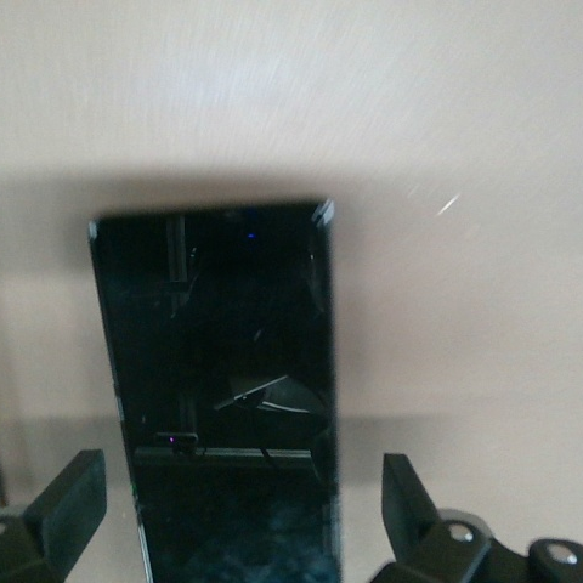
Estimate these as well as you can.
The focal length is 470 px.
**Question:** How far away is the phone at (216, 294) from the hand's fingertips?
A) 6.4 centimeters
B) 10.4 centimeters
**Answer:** A)

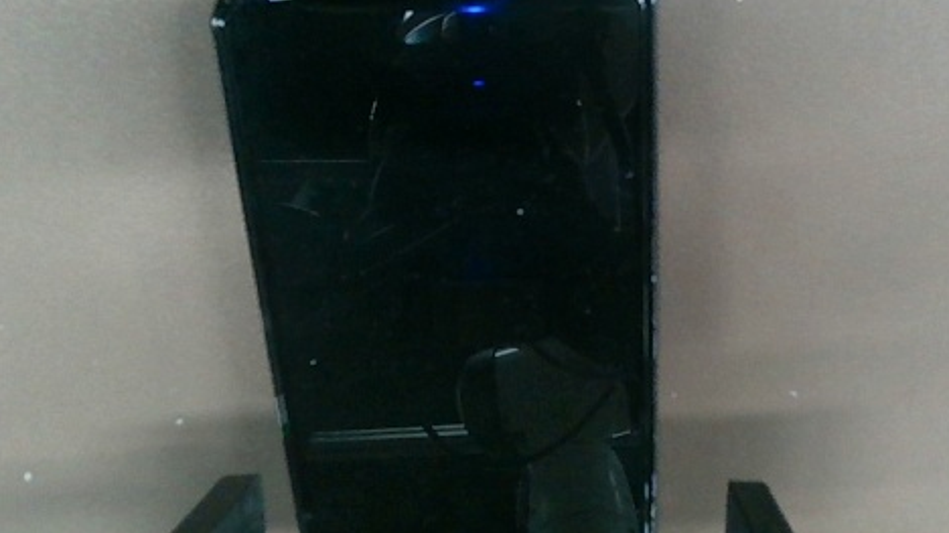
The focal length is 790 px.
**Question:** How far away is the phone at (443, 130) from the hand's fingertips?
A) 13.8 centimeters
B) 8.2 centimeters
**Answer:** B)

